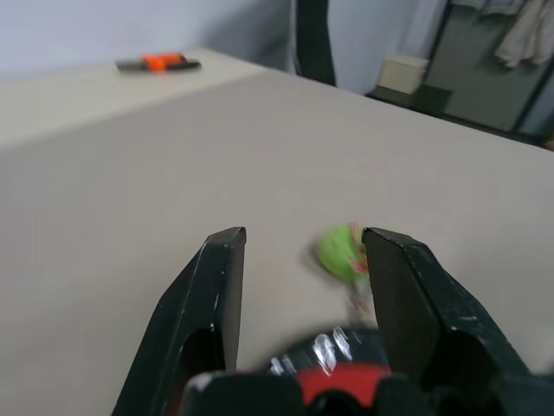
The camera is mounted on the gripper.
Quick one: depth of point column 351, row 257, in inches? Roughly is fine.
Roughly 10in
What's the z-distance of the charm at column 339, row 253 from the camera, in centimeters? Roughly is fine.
Roughly 26cm
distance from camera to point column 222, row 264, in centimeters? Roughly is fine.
Roughly 7cm
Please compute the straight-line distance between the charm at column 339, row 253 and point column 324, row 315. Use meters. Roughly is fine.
Roughly 0.05m
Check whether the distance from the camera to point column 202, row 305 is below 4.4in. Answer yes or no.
Yes
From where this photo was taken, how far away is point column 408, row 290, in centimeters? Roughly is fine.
Roughly 7cm
